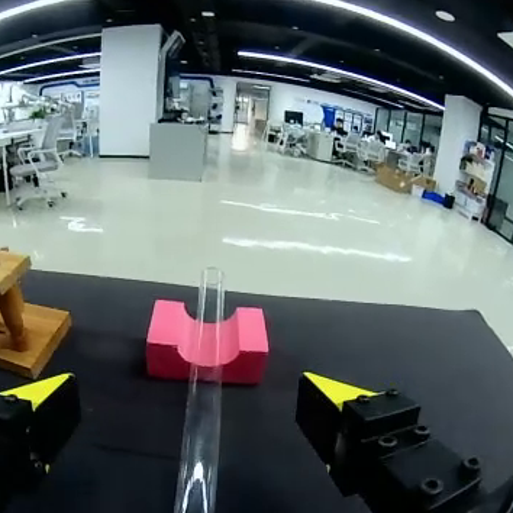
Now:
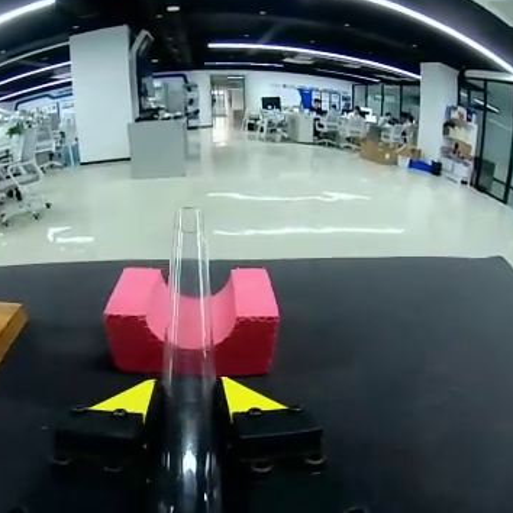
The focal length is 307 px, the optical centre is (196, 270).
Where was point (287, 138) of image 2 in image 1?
[305, 154]
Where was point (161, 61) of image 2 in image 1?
[190, 63]
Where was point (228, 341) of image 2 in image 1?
[232, 362]
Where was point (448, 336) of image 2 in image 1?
[403, 377]
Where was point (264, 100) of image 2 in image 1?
[287, 114]
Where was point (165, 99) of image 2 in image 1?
[190, 100]
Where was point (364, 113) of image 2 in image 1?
[384, 138]
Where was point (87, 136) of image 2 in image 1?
[109, 131]
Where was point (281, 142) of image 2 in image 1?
[299, 157]
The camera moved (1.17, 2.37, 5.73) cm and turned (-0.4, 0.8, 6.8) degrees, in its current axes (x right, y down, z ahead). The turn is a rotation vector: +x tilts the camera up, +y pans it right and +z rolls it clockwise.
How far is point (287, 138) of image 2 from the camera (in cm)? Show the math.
In image 1: (305, 154)
Lens distortion: too large to triangulate
Estimated depth ~ 549.1 cm
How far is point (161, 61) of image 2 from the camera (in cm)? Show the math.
In image 1: (190, 63)
Lens distortion: too large to triangulate
Estimated depth ~ 490.7 cm
